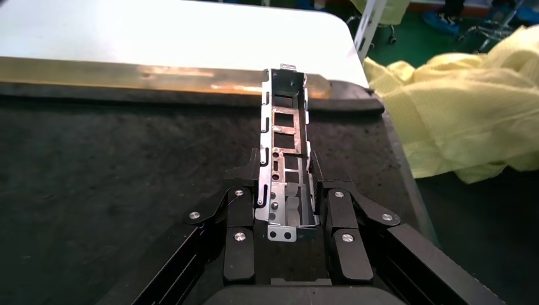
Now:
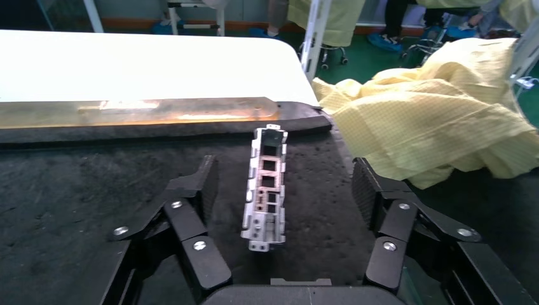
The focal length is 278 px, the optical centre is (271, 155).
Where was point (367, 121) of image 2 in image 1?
[419, 108]
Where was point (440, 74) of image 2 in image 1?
[508, 64]
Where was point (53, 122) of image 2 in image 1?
[122, 83]
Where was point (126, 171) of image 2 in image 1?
[186, 135]
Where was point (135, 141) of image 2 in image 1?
[194, 107]
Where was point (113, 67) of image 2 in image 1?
[172, 33]
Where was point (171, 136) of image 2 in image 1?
[227, 105]
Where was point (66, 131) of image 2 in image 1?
[134, 92]
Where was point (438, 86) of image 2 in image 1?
[504, 77]
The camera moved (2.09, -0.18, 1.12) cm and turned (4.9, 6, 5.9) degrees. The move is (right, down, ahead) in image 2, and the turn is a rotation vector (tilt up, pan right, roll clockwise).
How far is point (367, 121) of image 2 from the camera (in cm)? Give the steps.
Same point in image 1: (419, 108)
Lens distortion: small
Corrected for the turn = (419, 108) rotated by (-4.9, -6, -5.9) degrees = (378, 121)
Parallax in x = 378 - 367 = 11 px
Pixels from centre = 378 - 271 = 107 px
Depth = (focal length * move right - pixels from centre * move ahead) / parallax = (278 * 2.09 - 107 * 1.12) / 11 = (581.02 - 119.84) / 11 = 461.18 / 11 = 41.9 cm
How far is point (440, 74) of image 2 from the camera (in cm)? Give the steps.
Same point in image 1: (508, 64)
Lens distortion: small
Corrected for the turn = (508, 64) rotated by (-4.9, -6, -5.9) degrees = (449, 75)
Parallax in x = 449 - 440 = 9 px, too small to triangulate
Depth: about 45.5 cm
